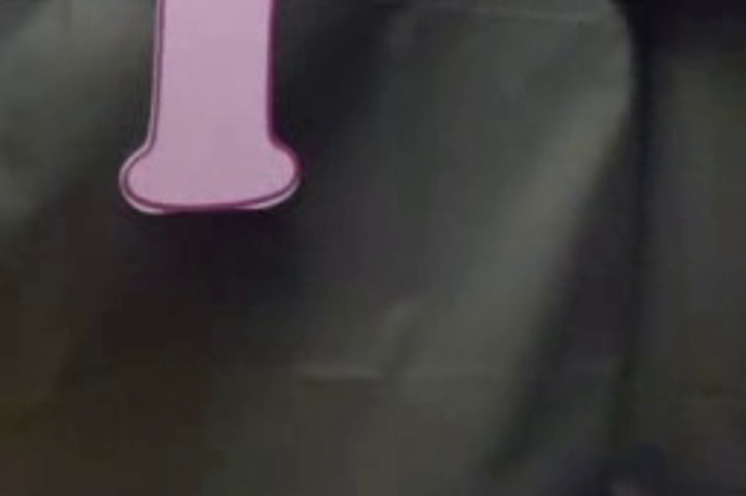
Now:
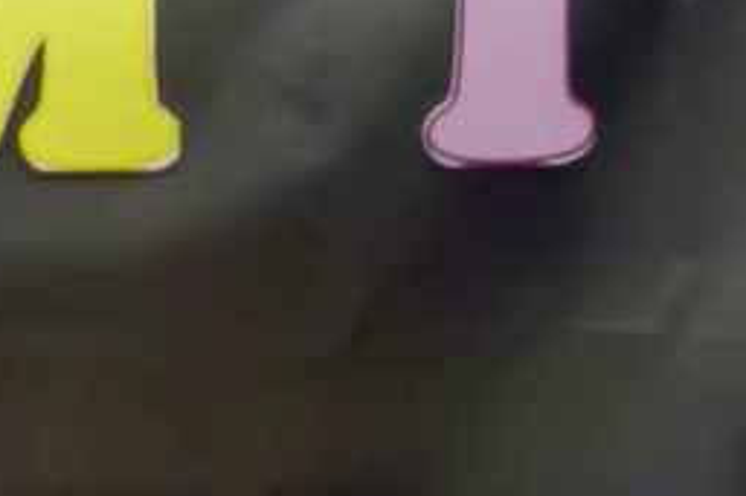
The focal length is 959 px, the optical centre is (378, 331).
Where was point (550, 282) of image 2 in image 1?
[270, 326]
